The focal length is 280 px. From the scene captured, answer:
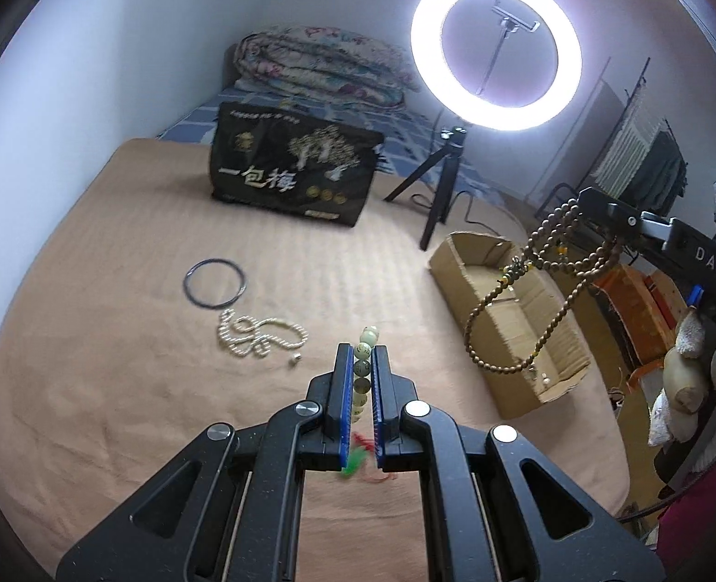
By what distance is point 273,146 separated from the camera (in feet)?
1.097

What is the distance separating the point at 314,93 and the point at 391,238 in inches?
33.22

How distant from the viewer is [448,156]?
39.3 centimetres

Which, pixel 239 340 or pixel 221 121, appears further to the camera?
pixel 221 121

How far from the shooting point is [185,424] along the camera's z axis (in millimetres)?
189

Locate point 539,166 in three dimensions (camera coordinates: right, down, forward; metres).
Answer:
(1.405, -0.951, 1.708)

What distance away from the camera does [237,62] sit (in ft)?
2.347

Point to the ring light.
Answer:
(496, 60)

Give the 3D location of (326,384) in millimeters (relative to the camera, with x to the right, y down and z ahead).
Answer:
(-11, 32, 95)

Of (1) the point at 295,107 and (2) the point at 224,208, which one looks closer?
(2) the point at 224,208

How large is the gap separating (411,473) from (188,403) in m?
0.209

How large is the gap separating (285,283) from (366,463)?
210mm

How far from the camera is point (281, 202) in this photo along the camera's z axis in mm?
383

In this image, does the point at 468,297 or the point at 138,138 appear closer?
the point at 468,297

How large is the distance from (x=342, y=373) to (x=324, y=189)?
0.329 metres

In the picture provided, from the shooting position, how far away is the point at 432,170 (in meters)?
0.742

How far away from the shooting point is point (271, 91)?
0.847m

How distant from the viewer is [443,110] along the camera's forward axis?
1.402 metres
